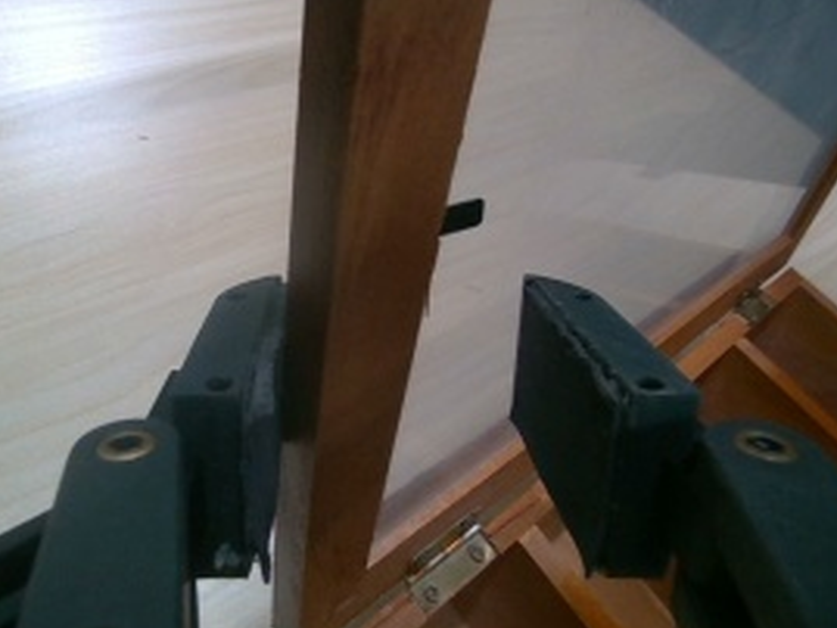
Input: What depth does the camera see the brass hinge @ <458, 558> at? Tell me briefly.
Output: Maybe 0.165 m.
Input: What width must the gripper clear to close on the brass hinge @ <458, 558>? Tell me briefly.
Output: 0.012 m, roughly.
